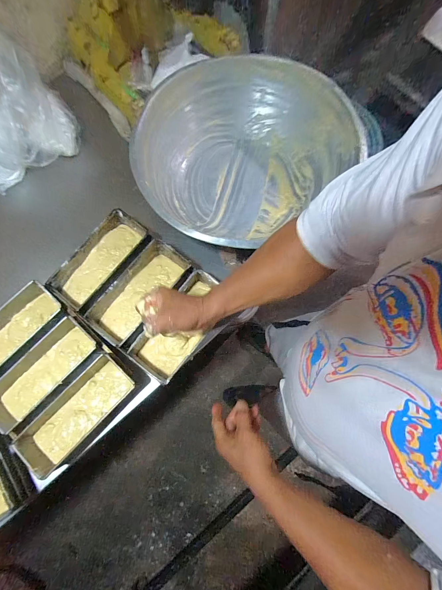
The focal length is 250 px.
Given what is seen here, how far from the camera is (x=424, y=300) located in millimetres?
209

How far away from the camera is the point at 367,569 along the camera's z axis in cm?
24.8

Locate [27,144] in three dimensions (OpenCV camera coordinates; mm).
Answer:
(-490, -361, 643)

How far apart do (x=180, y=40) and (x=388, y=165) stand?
739 mm

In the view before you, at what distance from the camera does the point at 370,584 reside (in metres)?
0.24

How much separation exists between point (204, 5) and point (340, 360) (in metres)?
0.99

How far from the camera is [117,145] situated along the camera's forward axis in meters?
0.77

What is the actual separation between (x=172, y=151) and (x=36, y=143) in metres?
0.34

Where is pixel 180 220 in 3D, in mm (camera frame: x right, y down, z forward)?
(-97, -152, 580)

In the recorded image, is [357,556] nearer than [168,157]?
Yes

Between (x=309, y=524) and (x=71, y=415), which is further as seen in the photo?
(x=71, y=415)

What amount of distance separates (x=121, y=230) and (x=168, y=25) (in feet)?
2.04

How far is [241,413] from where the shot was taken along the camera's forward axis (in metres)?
0.40

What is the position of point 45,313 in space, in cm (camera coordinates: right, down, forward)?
(-39.9, 4.8, 51.9)

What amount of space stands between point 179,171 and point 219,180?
0.357 feet

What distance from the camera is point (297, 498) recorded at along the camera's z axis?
0.31 m

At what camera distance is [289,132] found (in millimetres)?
730

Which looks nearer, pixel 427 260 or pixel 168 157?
pixel 427 260

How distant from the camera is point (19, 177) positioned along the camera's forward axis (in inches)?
26.41

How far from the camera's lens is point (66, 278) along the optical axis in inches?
21.83

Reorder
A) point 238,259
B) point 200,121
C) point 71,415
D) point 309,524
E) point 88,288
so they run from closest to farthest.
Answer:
point 309,524 → point 71,415 → point 88,288 → point 238,259 → point 200,121

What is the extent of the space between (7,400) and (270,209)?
74.5cm

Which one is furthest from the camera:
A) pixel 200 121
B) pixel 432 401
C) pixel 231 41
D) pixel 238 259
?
pixel 231 41
